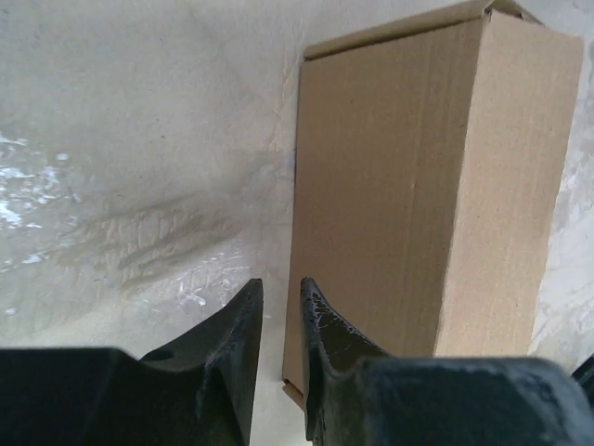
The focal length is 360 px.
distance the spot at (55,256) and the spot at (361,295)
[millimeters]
124 mm
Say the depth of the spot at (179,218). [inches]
6.4 in
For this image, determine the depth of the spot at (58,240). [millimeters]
140 mm
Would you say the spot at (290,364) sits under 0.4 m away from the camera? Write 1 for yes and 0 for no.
1
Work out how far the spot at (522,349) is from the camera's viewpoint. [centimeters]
14.5 cm
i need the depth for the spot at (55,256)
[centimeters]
14.1 cm
